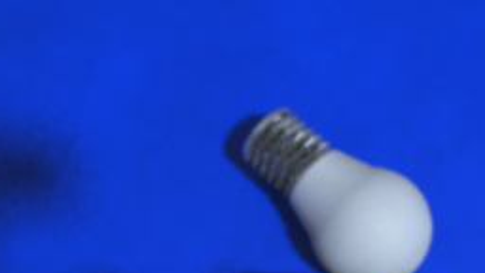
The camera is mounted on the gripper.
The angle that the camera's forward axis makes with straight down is 26°.
